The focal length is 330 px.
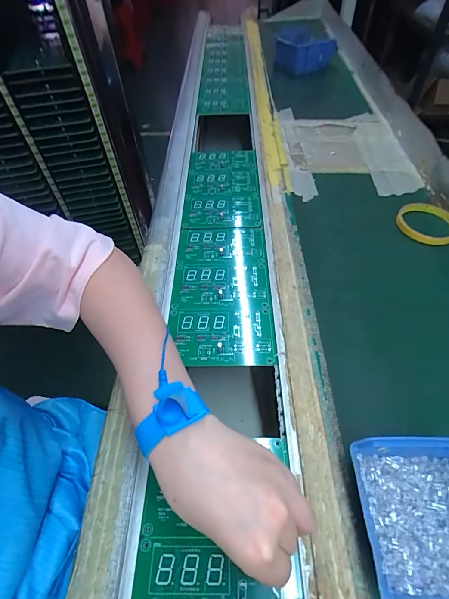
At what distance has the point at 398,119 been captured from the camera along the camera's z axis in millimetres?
750

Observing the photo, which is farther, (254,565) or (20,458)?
(20,458)

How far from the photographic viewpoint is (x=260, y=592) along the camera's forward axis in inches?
9.71

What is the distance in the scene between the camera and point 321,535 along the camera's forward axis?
258 millimetres

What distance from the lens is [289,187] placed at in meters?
0.57

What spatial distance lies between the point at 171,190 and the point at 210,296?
25.8 centimetres

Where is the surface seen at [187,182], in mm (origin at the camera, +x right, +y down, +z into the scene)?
(-70, -219, 615)

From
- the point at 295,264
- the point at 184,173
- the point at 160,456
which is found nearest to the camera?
the point at 160,456

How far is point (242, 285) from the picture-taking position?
17.34 inches

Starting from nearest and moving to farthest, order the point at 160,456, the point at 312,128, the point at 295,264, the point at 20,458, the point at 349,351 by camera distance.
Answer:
the point at 160,456 < the point at 20,458 < the point at 349,351 < the point at 295,264 < the point at 312,128

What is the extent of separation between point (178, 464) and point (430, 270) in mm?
429

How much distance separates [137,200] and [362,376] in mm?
782

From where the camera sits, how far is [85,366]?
860mm

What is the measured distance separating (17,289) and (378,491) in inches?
13.38

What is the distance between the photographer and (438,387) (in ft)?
1.15

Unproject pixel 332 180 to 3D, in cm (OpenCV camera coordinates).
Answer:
(19.7, -21.8, 60.1)

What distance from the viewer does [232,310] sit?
411 millimetres

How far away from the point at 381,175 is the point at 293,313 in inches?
14.95

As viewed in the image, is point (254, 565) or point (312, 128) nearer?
point (254, 565)

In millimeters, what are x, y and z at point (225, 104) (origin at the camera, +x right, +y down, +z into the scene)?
(4, -521, 875)

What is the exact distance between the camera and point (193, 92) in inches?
35.62

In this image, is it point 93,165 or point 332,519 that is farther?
point 93,165

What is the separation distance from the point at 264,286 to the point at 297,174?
29.3cm
